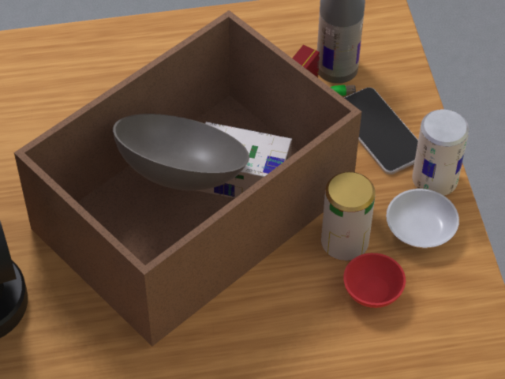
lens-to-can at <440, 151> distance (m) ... 1.76
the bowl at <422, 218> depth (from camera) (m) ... 1.82
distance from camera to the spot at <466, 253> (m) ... 1.79
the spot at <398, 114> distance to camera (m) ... 1.94
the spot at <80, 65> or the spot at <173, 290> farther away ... spot at <80, 65>
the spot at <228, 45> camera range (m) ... 1.87
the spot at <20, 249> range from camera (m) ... 1.79
